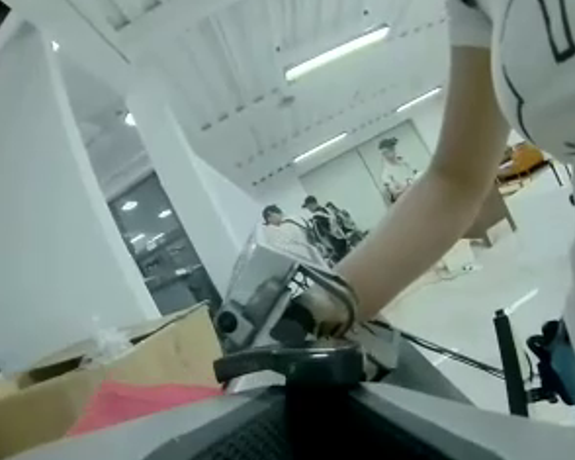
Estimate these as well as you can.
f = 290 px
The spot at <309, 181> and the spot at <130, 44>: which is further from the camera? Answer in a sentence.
The spot at <309, 181> is further away.
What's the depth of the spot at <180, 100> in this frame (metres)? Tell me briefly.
Roughly 2.76 m from the viewpoint.
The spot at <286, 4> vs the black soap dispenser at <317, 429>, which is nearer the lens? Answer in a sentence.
The black soap dispenser at <317, 429> is the nearer one.
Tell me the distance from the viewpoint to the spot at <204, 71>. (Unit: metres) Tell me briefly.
Estimated at 2.53 m.
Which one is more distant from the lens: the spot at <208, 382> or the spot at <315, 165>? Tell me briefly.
Farther: the spot at <315, 165>
